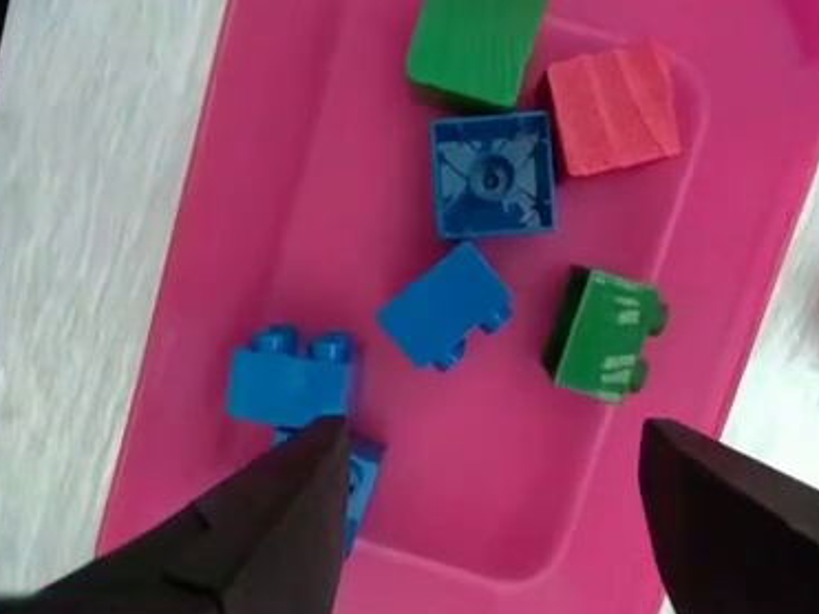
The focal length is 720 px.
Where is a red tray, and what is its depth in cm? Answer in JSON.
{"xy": [274, 217], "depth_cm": 21.5}
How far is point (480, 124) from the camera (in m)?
0.193
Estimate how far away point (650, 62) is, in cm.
18.5
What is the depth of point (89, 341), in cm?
23.5
